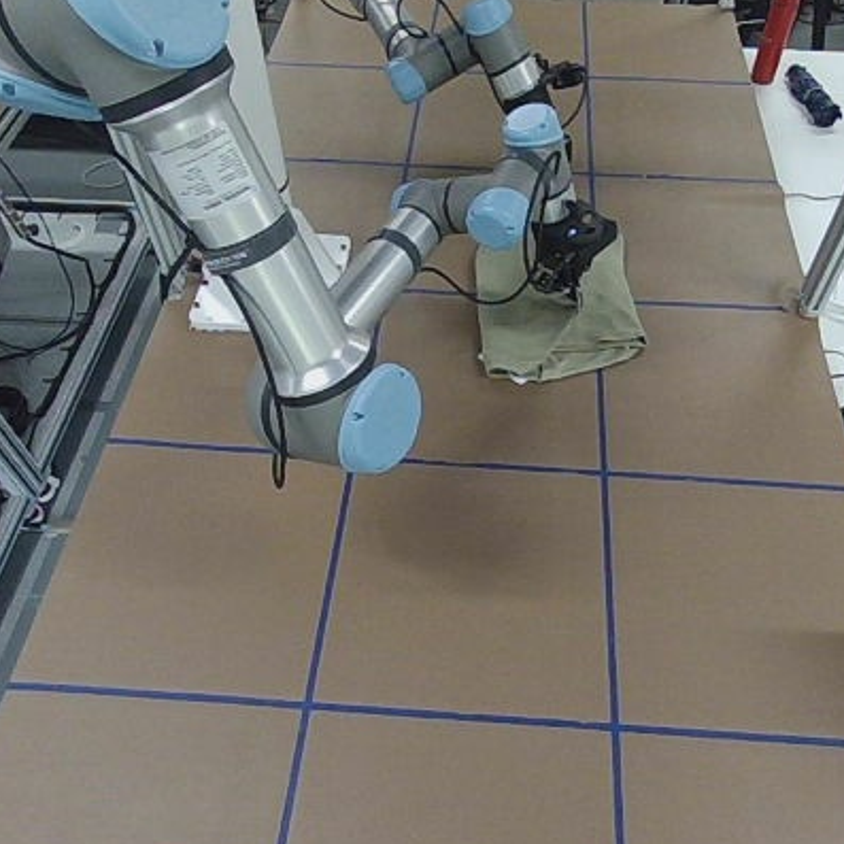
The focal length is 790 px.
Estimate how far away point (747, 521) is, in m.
1.187
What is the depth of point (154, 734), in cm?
99.8
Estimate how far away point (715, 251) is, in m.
1.555
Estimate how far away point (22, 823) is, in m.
0.936
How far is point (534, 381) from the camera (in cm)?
134.5
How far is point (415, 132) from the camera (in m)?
1.783
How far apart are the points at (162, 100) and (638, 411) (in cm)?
90.1
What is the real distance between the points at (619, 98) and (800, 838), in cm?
163.7
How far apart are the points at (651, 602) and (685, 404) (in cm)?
38.2
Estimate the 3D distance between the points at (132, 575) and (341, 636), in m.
0.322
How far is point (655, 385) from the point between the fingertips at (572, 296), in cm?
21.0
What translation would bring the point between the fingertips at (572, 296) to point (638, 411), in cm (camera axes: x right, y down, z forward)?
11.1, 19.0, 0.5
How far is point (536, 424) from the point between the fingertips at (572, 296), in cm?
22.1
